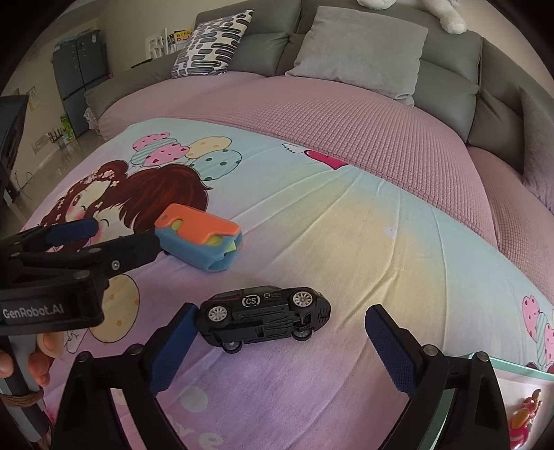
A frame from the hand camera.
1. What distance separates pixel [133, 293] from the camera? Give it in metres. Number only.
0.134
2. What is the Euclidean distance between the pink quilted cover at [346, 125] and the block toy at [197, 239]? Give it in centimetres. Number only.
29.2
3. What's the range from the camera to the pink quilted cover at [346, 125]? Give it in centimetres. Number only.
29.2
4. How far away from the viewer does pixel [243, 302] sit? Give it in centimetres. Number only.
10.6
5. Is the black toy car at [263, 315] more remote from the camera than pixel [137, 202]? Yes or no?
no
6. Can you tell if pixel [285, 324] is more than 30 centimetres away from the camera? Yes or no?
no
